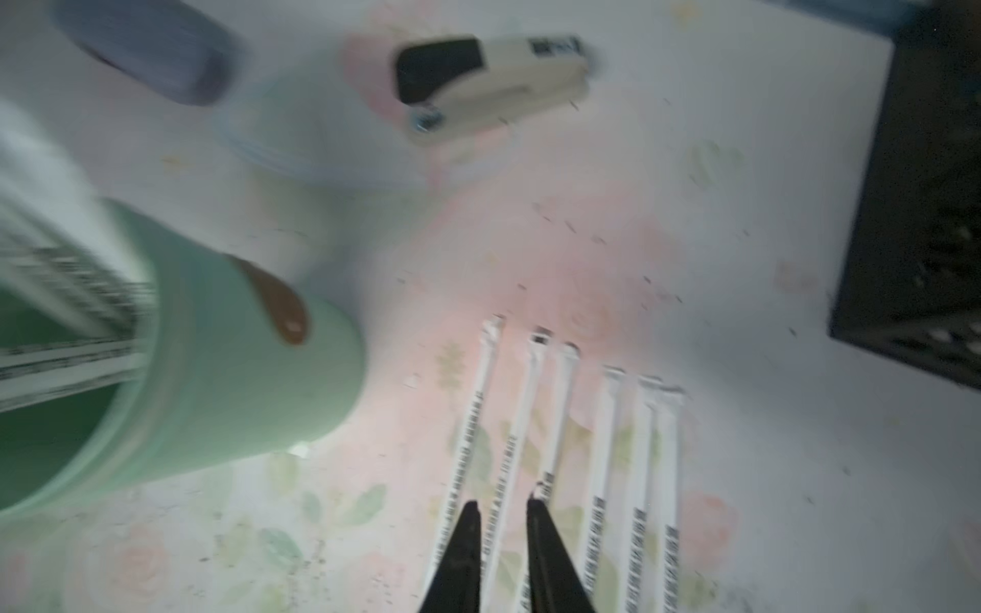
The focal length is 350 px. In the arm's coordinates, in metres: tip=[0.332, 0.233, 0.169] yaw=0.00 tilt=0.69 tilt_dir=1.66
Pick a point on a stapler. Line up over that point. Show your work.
Stapler: pixel (493, 79)
Going straight down, the gripper lands at: (511, 446)
Error right in the picture ≈ -0.013 m
Error up in the picture ≈ 0.250 m
Picture right, in the arm's axes = (cos(yaw), sin(yaw)) = (cos(0.00), sin(0.00)) = (1.000, 0.000)
Picture up, in the arm's axes = (-sin(yaw), cos(yaw)) = (0.000, 1.000)
Move = error right × picture right + error up × picture up = -0.013 × (1.000, 0.000) + 0.250 × (0.000, 1.000) = (-0.013, 0.250) m
Target = tip + move = (0.332, 0.233) + (-0.013, 0.250) = (0.319, 0.483) m
Length of the move = √((-0.013)² + 0.250²) = 0.250 m
Already lined up (within 0.02 m)? 0.250 ≥ 0.02, so no
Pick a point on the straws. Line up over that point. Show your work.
Straws: pixel (526, 404)
Going straight down, the gripper lands at: (511, 446)
Error right in the picture ≈ 0.010 m
Error up in the picture ≈ 0.027 m
Picture right, in the arm's axes = (cos(yaw), sin(yaw)) = (cos(0.00), sin(0.00)) = (1.000, 0.000)
Picture up, in the arm's axes = (-sin(yaw), cos(yaw)) = (0.000, 1.000)
Move = error right × picture right + error up × picture up = 0.010 × (1.000, 0.000) + 0.027 × (0.000, 1.000) = (0.010, 0.027) m
Target = tip + move = (0.332, 0.233) + (0.010, 0.027) = (0.342, 0.260) m
Length of the move = √(0.010² + 0.027²) = 0.029 m
Already lined up (within 0.02 m)? 0.029 ≥ 0.02, so no
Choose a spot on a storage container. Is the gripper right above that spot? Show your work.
Storage container: pixel (223, 372)
Going straight down, the gripper lands at: (511, 446)
Error right in the picture ≈ -0.114 m
Error up in the picture ≈ 0.038 m
Picture right, in the arm's axes = (cos(yaw), sin(yaw)) = (cos(0.00), sin(0.00)) = (1.000, 0.000)
Picture up, in the arm's axes = (-sin(yaw), cos(yaw)) = (0.000, 1.000)
Move = error right × picture right + error up × picture up = -0.114 × (1.000, 0.000) + 0.038 × (0.000, 1.000) = (-0.114, 0.038) m
Target = tip + move = (0.332, 0.233) + (-0.114, 0.038) = (0.218, 0.271) m
Length of the move = √((-0.114)² + 0.038²) = 0.120 m
Lined up (within 0.02 m)? 0.120 ≥ 0.02, so no
